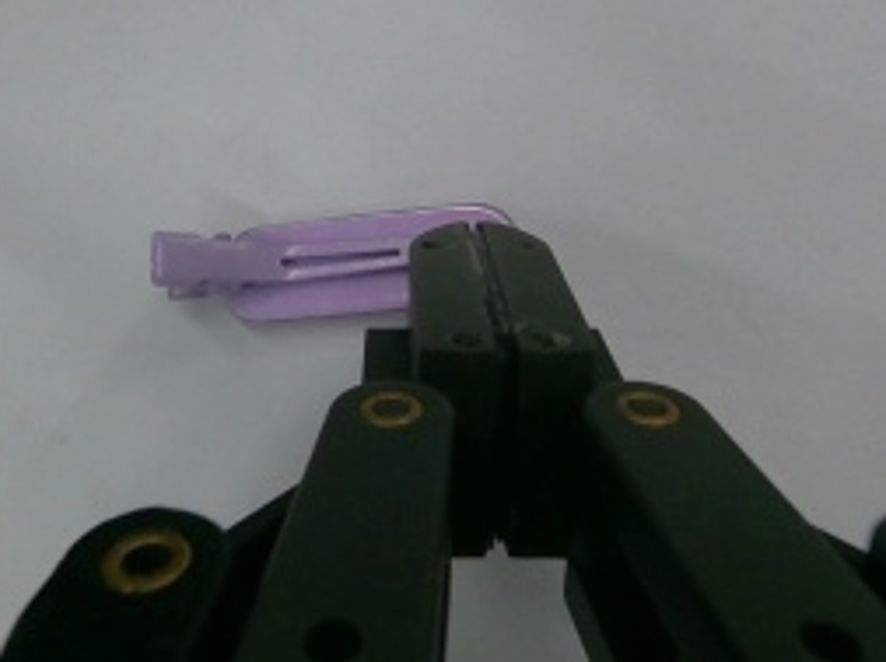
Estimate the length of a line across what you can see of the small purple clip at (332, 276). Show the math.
True span ≈ 1.4 cm
Edges: (328, 220), (336, 314)
Apparent span = √((336 − 328)² + (314 − 220)²) = 94 px
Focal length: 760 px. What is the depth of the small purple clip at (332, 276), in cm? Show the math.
Depth = focal length × true span ÷ apparent span = 760 × 1.4 ÷ 94 = 11.3 cm
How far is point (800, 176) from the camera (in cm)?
11.2
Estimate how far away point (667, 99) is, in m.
0.117
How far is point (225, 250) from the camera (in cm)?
11.2
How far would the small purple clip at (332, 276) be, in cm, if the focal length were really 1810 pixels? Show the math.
Depth = focal length × true span ÷ apparent span = 1810 × 1.4 ÷ 94 = 27.0 cm
